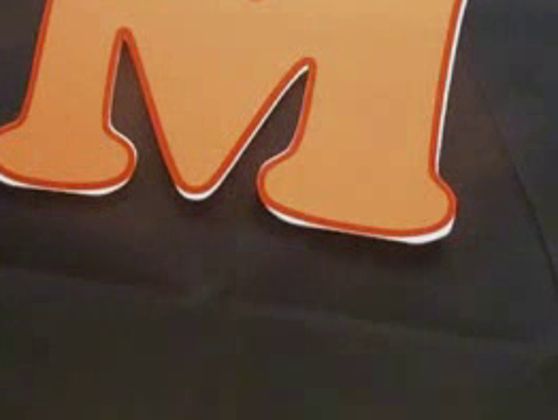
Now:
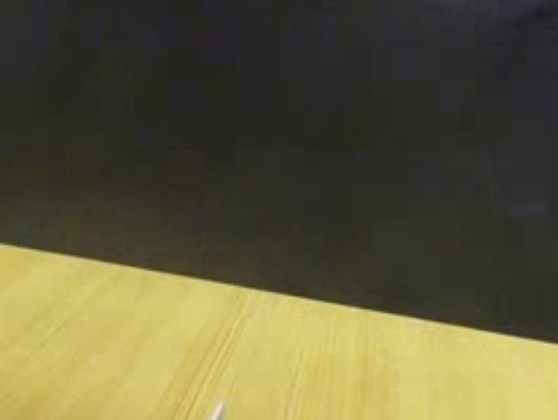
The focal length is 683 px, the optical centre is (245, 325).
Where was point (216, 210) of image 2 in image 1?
out of view
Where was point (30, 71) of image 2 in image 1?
[103, 394]
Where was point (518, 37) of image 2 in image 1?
[550, 369]
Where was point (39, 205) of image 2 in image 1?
out of view
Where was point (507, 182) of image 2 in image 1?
out of view
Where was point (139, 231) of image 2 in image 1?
out of view
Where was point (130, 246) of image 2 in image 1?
out of view
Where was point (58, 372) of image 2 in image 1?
out of view
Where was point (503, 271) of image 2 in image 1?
out of view
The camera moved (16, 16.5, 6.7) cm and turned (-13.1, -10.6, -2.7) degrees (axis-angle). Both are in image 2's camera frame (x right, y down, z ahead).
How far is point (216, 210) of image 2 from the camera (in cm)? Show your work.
In image 1: out of view, so can't triangulate
Estimated depth ≈ 54.7 cm
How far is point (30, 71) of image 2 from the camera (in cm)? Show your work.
In image 1: (103, 394)
Lens distortion: too large to triangulate
Estimated depth ≈ 49.8 cm
